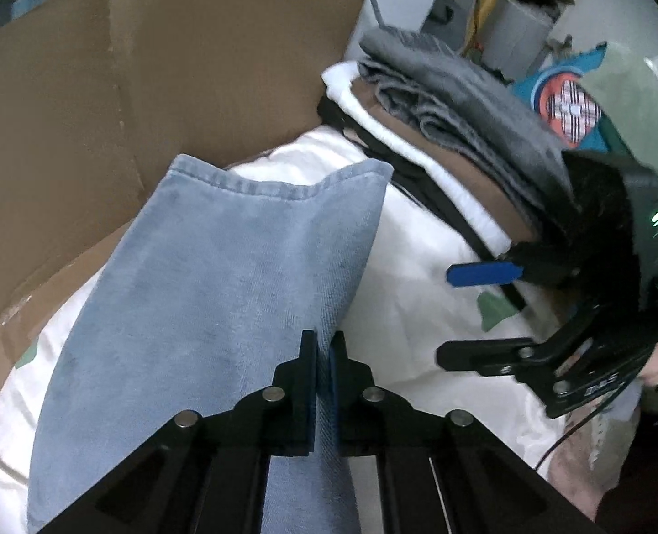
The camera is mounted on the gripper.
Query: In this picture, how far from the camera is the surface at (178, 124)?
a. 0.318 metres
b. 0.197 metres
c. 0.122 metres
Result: b
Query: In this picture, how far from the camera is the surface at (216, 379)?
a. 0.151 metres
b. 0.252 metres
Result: a
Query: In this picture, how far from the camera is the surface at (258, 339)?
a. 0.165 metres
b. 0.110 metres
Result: a
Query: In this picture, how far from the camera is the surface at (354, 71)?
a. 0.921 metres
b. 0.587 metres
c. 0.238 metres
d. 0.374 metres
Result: c
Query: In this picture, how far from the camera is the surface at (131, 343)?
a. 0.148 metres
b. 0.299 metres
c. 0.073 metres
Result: a
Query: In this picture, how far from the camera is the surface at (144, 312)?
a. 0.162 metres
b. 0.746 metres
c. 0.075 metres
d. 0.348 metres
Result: a
